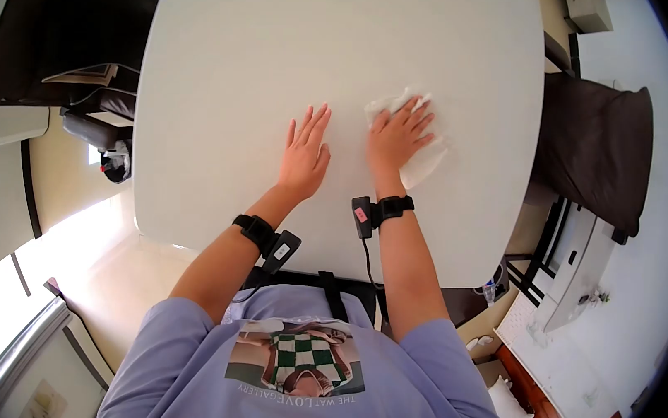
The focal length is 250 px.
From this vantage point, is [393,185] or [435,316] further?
[393,185]

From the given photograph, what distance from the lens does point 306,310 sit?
40.5 cm

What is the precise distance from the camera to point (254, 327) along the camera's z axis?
0.27 m

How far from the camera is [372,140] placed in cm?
43.4

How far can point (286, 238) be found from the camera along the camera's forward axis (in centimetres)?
37.1

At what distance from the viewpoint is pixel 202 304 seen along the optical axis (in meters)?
0.28

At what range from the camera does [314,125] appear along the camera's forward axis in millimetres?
394

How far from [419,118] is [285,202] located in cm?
29.6

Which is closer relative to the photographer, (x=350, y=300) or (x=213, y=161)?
(x=350, y=300)

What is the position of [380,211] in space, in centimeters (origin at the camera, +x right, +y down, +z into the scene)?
(7.7, 0.5, 41.4)

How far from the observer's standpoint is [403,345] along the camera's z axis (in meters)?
0.28

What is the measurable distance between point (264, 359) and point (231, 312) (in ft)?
0.80

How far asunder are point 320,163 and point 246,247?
0.17 meters

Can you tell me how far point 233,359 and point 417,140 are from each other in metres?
0.46

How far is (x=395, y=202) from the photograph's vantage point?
15.72 inches

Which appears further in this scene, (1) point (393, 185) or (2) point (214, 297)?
(1) point (393, 185)

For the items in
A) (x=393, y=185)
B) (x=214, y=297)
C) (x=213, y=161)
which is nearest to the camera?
(x=214, y=297)

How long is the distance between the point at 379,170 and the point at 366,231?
4.26 inches

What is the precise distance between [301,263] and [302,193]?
0.21 meters

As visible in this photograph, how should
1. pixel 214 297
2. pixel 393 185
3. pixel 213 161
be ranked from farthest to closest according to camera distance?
pixel 213 161 → pixel 393 185 → pixel 214 297

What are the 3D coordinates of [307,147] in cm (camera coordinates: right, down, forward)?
(-4.1, -9.4, 38.2)

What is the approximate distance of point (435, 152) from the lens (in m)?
0.47

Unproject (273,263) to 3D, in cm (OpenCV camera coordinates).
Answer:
(-8.9, 8.2, 36.5)
